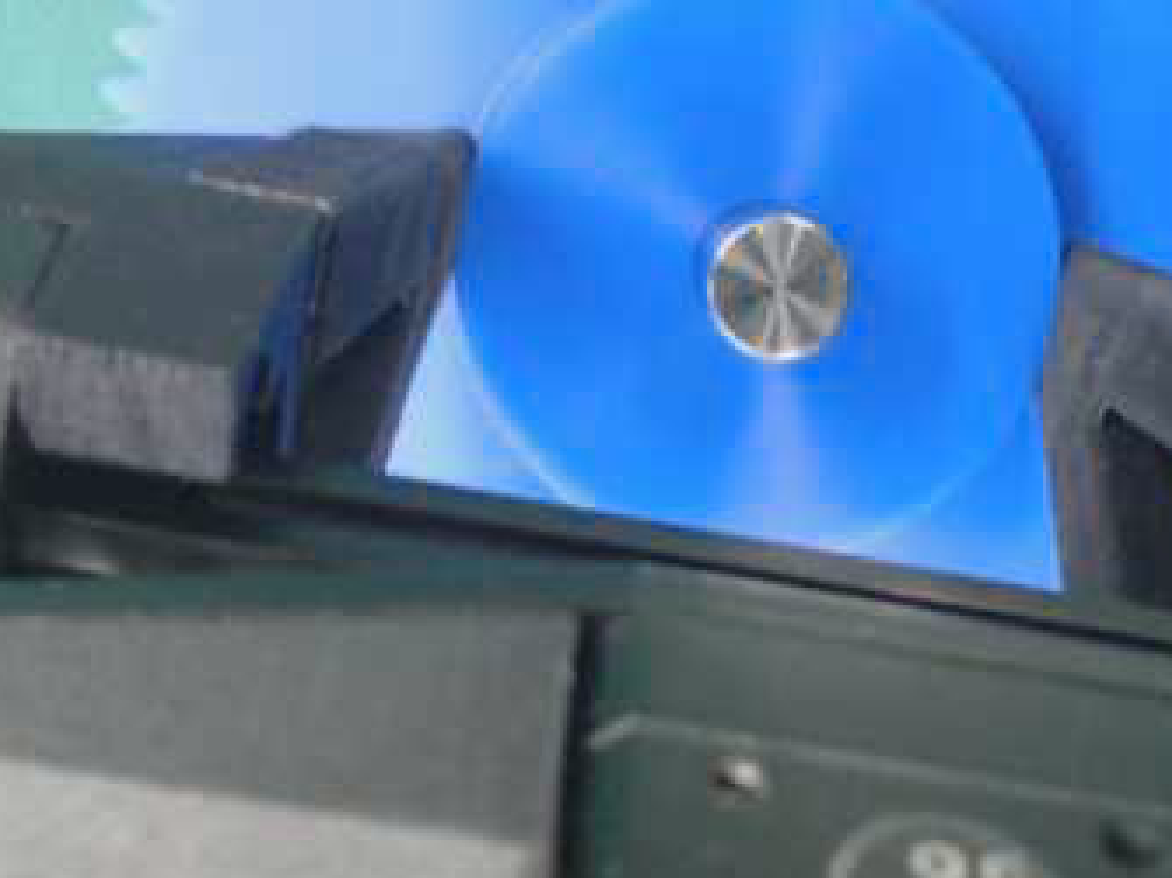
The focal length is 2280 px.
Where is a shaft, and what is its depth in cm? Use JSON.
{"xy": [778, 288], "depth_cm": 18.1}
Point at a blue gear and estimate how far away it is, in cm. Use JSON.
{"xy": [753, 12], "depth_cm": 17.8}
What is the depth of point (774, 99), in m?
0.179
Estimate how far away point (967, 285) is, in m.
0.183
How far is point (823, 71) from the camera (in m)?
0.179
